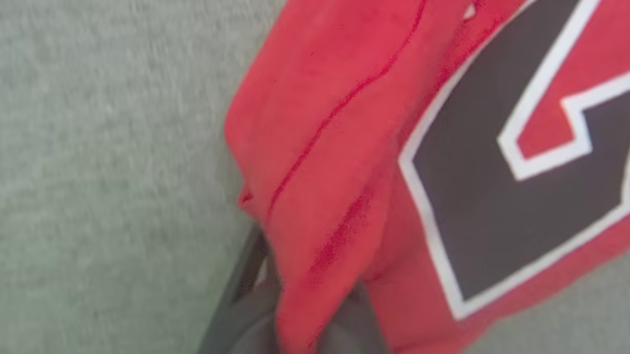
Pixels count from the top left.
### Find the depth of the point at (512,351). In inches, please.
4.9 in

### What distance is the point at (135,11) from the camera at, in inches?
4.7 in

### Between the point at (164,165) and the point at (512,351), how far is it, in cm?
9.6 cm

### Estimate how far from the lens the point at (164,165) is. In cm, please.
11.4 cm

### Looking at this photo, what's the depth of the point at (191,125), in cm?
11.6 cm

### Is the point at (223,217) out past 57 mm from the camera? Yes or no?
yes

